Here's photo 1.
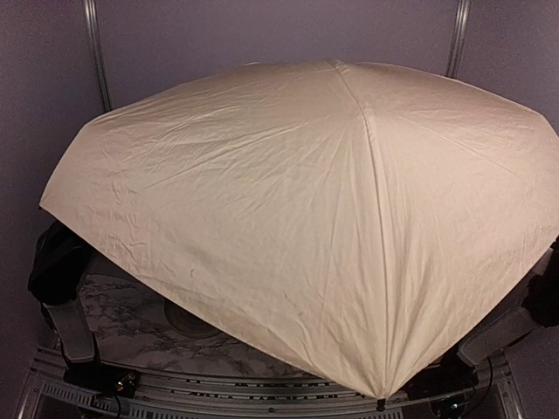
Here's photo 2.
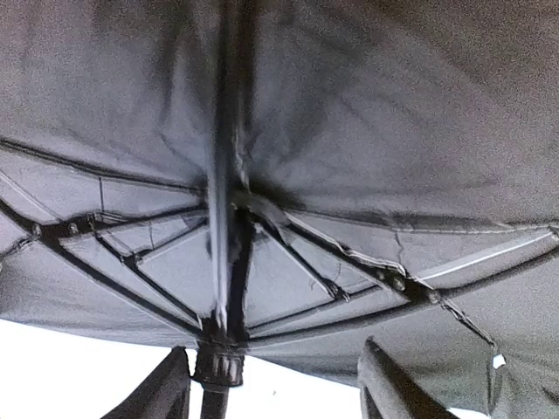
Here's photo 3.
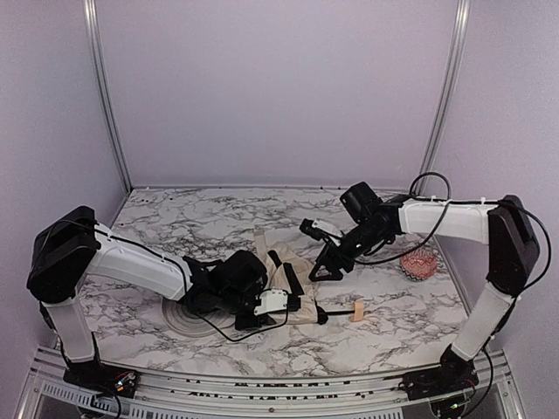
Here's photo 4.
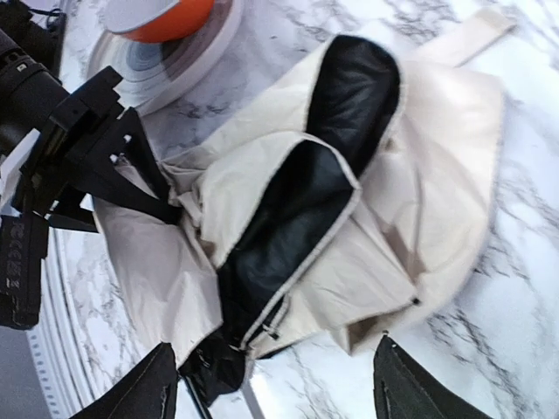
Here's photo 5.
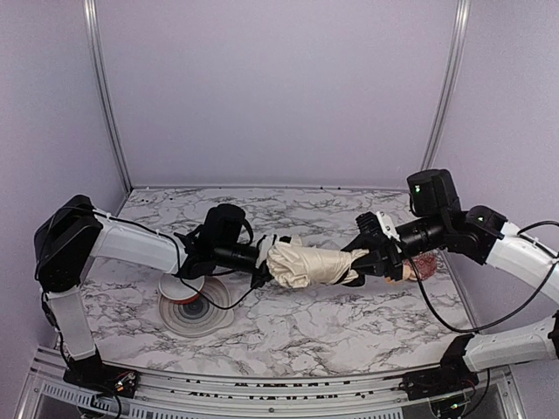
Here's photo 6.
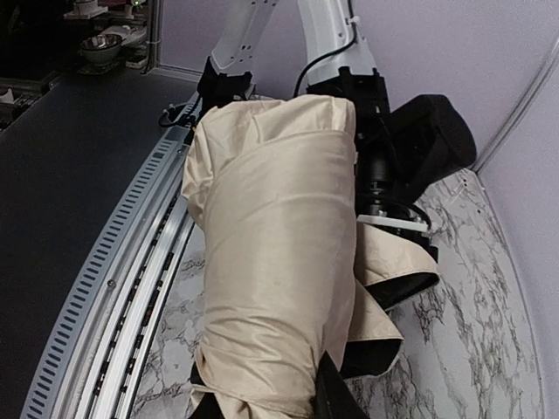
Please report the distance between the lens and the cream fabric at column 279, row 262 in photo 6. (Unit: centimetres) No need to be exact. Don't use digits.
Eight centimetres
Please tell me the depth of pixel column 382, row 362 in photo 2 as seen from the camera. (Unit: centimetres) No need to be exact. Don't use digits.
Eight centimetres
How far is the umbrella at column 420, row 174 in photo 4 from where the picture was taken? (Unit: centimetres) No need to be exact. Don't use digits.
Sixteen centimetres
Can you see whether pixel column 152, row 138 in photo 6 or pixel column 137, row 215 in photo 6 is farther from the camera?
Pixel column 152, row 138 in photo 6
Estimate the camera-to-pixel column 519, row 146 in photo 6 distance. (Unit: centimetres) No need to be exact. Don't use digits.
Sixty-four centimetres
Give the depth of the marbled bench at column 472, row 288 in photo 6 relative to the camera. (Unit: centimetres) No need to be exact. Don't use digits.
Forty-eight centimetres
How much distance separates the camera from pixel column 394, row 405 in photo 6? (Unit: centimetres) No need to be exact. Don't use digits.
Seven centimetres
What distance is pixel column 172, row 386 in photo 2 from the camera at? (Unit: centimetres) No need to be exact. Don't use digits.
Seven centimetres
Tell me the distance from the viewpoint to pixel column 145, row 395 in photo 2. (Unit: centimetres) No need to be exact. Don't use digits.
Six centimetres
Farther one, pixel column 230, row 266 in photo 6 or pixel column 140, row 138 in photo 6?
Pixel column 140, row 138 in photo 6
